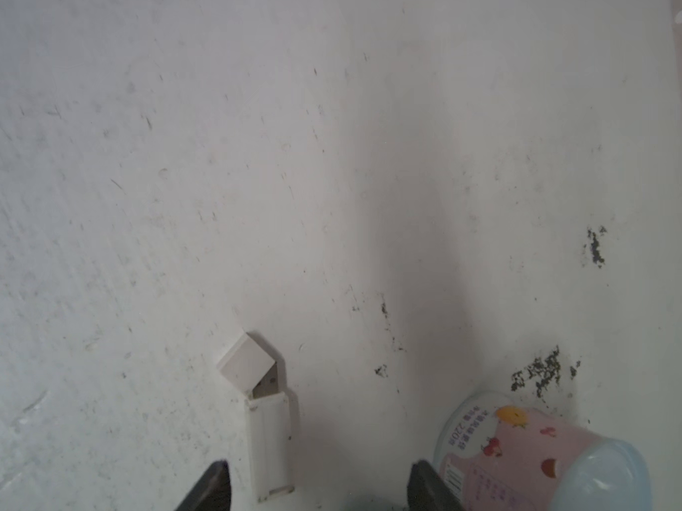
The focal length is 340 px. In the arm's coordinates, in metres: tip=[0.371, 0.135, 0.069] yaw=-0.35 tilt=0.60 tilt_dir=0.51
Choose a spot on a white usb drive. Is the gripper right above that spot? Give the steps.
White usb drive: at (269, 447)
Where the gripper would land: (274, 417)
Gap right in the image ~ -0.002 m
Gap up in the image ~ -0.012 m
Image right, in the arm's axes = (cos(yaw), sin(yaw)) = (cos(-0.35), sin(-0.35)) = (0.939, -0.343)
Image up, in the arm's axes = (-sin(yaw), cos(yaw)) = (0.343, 0.939)
Move = gap right * image right + gap up * image up = -0.002 * (0.939, -0.343) + (-0.012) * (0.343, 0.939) = (-0.006, -0.011) m
New position = tip + move = (0.371, 0.135) + (-0.006, -0.011) = (0.365, 0.124) m
Length of the move = sqrt((-0.006)**2 + (-0.011)**2) = 0.013 m
Lined up (within 0.02 m)? 0.013 < 0.02, so yes
